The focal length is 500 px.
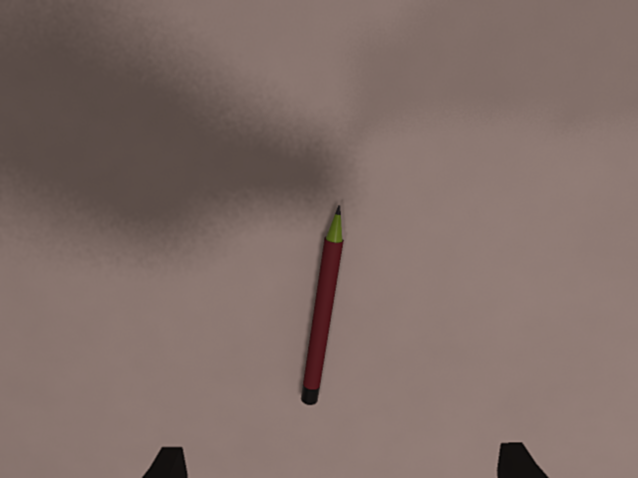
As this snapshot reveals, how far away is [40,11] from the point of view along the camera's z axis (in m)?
0.210

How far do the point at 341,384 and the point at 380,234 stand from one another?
89mm

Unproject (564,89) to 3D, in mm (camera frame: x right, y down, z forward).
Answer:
(106, -65, 214)

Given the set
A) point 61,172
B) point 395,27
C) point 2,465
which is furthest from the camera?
point 2,465

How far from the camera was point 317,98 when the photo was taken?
21.8 cm

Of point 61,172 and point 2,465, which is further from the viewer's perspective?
point 2,465

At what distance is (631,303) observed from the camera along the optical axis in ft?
0.812

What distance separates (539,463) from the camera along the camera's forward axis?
0.284 meters

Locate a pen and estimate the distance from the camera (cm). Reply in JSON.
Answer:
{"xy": [323, 311], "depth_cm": 24.4}

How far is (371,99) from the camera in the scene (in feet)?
0.714

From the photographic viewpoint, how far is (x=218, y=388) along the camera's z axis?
273mm

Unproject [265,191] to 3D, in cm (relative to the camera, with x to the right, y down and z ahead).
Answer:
(-2.5, -2.2, 23.4)

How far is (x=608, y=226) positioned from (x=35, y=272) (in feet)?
0.926

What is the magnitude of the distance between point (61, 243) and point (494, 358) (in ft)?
0.752

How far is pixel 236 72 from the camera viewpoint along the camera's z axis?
0.216m

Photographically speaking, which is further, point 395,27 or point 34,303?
point 34,303

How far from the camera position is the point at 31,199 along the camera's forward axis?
0.239m

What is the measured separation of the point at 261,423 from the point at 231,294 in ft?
0.269
